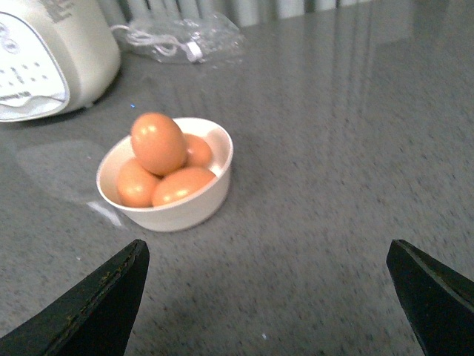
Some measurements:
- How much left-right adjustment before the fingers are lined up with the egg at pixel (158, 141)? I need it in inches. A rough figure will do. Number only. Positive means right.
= -3
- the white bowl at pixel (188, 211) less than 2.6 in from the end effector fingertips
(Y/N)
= N
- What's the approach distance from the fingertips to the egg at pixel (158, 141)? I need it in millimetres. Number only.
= 136
